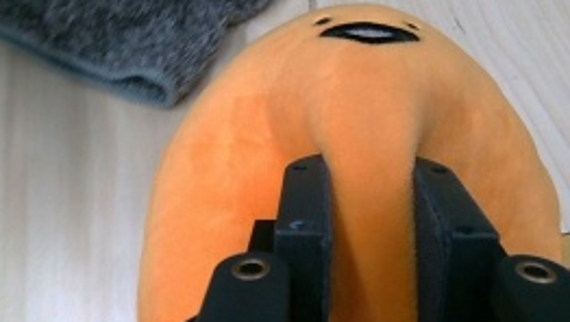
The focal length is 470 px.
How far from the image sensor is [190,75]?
0.792 ft

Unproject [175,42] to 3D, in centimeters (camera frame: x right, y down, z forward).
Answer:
(-5.5, -6.0, 24.3)

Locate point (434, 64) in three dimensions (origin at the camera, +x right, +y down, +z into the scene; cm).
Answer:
(3.6, -2.3, 11.2)

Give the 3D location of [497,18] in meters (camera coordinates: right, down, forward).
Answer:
(0.126, -0.085, 0.273)

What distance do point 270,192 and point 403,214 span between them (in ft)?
0.088

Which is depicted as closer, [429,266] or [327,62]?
[429,266]

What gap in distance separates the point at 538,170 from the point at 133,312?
0.163 metres

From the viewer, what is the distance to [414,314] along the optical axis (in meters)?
0.082

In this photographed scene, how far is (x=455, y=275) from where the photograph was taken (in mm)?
70

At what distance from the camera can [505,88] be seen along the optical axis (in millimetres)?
250

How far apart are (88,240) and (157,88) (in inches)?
3.20

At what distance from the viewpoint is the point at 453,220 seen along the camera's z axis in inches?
2.83

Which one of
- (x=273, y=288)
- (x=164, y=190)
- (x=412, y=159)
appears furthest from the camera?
(x=164, y=190)

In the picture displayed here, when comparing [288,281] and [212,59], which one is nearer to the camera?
[288,281]

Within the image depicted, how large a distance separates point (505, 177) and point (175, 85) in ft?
0.547

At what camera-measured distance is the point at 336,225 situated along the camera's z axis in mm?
84

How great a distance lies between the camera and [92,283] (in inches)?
8.10

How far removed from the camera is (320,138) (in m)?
0.091

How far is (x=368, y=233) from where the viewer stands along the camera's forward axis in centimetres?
8.4

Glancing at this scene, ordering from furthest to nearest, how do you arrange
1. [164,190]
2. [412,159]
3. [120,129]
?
[120,129], [164,190], [412,159]

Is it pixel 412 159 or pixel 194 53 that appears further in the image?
pixel 194 53

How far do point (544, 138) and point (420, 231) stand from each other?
0.191 m
